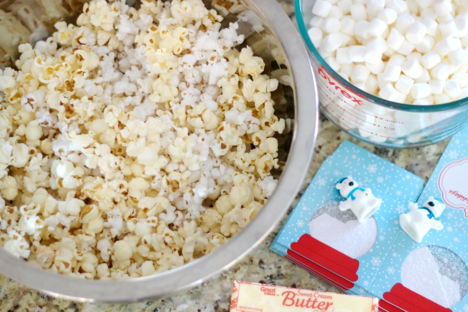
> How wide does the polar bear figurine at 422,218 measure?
around 3.2 cm
